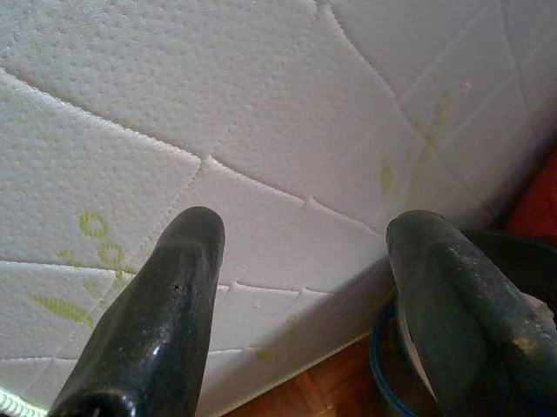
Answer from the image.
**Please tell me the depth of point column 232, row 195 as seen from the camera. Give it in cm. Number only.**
24.0

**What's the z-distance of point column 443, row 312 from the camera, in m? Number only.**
0.070

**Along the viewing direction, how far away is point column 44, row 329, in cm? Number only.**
24.3

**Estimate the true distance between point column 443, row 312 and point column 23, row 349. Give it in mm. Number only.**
288

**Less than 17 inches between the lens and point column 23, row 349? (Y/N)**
Y

